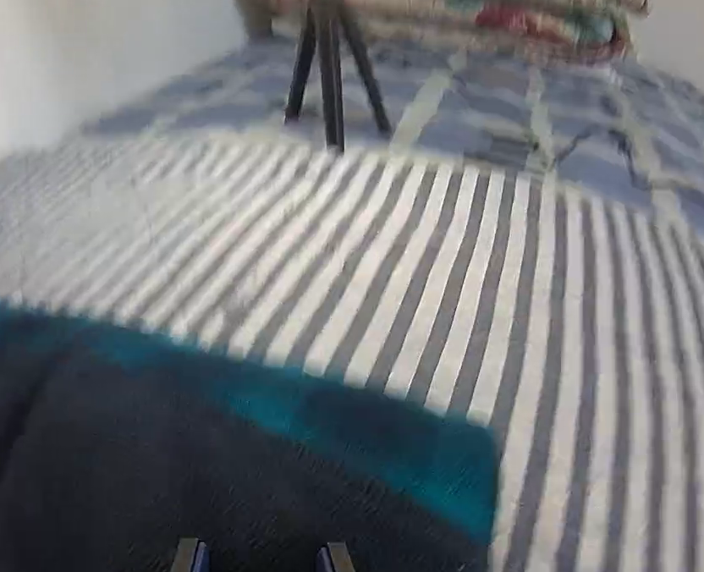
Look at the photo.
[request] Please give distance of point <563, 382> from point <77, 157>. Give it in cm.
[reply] 49.8
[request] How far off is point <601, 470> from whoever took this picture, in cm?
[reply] 21.6
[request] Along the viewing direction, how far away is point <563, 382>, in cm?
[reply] 26.0
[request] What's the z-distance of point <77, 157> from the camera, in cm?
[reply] 49.2
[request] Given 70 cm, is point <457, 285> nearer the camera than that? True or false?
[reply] True
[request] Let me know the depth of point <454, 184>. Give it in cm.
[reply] 42.1
